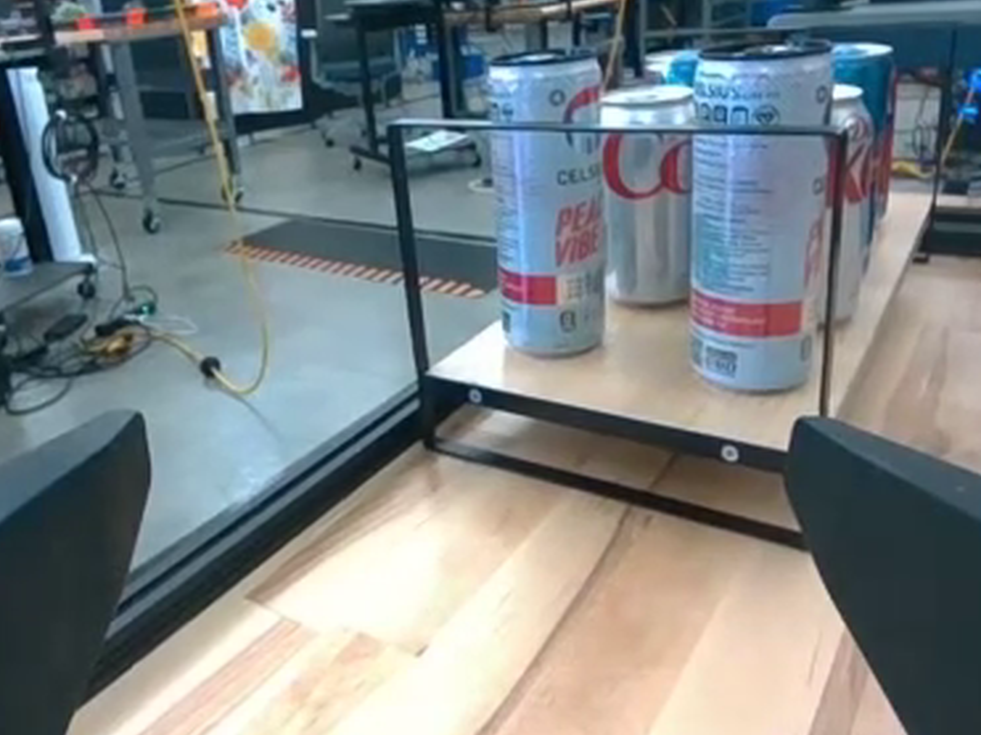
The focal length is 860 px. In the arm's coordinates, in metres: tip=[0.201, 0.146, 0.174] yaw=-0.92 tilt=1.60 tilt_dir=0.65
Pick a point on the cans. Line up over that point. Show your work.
Cans: pixel (757, 215)
Going straight down, the gripper lands: below the image
Offset right in the image ≈ 0.145 m
Offset up in the image ≈ 0.277 m
Image right, in the arm's axes = (cos(yaw), sin(yaw)) = (cos(-0.92), sin(-0.92)) = (0.606, -0.796)
Image up, in the arm's axes = (-sin(yaw), cos(yaw)) = (0.796, 0.606)
Move = offset right × image right + offset up × image up = 0.145 × (0.606, -0.796) + 0.277 × (0.796, 0.606) = (0.308, 0.052) m
New position = tip + move = (0.201, 0.146) + (0.308, 0.052) = (0.509, 0.198) m
Length of the move = √(0.308² + 0.052²) = 0.312 m
Lined up already (within 0.02 m)? 0.312 ≥ 0.02, so no
